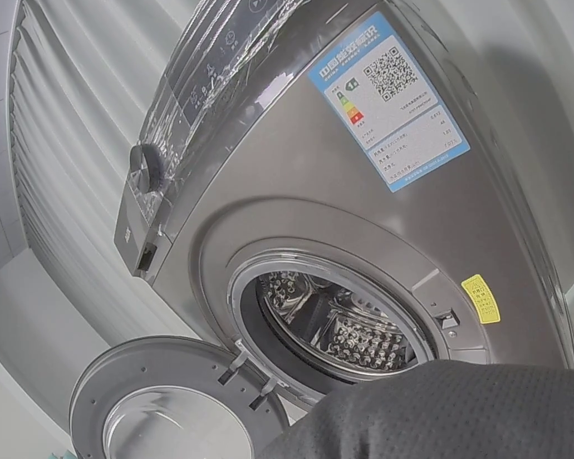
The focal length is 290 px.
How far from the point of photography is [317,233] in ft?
0.935

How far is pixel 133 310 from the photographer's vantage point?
86.32 inches

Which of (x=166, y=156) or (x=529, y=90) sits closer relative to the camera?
(x=166, y=156)

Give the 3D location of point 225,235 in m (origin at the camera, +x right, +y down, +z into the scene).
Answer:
(-0.076, 0.006, 0.366)

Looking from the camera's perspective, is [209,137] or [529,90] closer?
[209,137]

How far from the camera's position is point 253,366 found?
20.16 inches

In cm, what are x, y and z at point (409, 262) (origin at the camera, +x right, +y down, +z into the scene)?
(10.6, 2.7, 23.9)

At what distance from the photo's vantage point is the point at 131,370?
458 mm

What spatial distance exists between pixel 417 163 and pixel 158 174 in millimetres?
284

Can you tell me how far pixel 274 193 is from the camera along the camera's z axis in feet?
0.917

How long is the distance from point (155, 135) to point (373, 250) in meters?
0.272

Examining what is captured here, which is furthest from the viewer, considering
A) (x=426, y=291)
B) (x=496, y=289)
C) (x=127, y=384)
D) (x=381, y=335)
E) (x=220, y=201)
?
(x=381, y=335)

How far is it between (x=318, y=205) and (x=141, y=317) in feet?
7.803

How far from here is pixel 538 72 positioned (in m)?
0.431

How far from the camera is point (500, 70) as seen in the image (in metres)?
0.515

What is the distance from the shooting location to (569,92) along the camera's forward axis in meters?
0.412

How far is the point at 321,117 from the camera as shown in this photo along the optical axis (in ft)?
0.718

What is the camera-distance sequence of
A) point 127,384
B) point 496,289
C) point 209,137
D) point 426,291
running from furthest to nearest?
point 127,384, point 209,137, point 426,291, point 496,289

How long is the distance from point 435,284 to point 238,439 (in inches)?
18.94

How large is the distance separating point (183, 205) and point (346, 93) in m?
0.238

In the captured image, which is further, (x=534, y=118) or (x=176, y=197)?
(x=534, y=118)

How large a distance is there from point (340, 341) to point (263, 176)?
545 millimetres

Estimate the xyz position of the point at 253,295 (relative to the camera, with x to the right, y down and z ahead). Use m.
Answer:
(-0.056, 0.103, 0.462)
